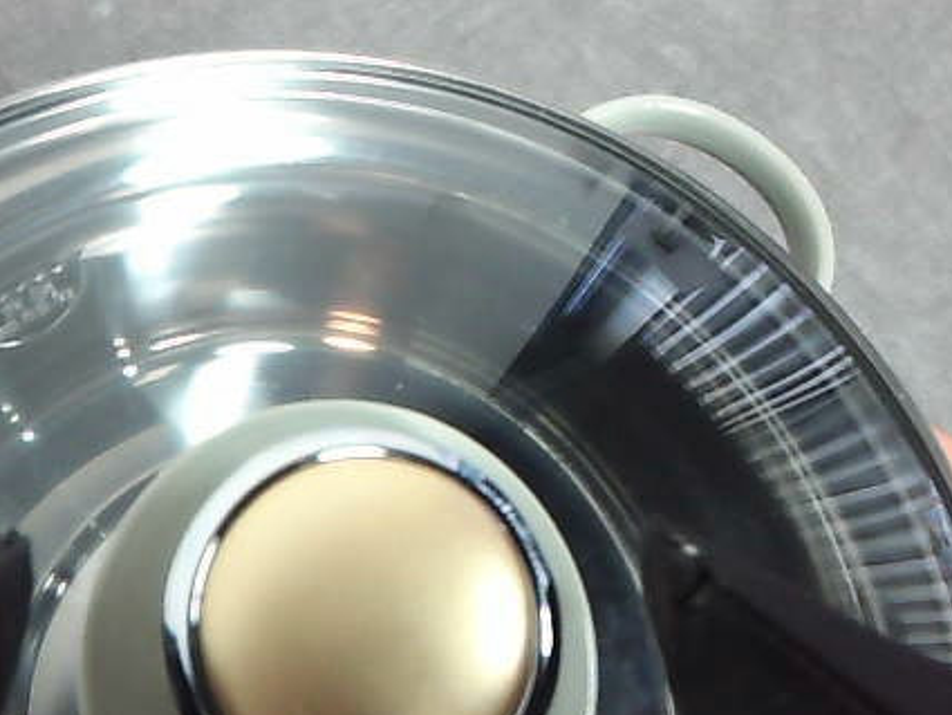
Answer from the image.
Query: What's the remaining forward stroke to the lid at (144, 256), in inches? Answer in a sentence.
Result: The approach-axis offset between the TCP and the lid at (144, 256) is 3.7 in.
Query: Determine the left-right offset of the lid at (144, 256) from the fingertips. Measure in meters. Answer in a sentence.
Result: The TCP must translate sideways to align with the lid at (144, 256), by 0.041 m left.
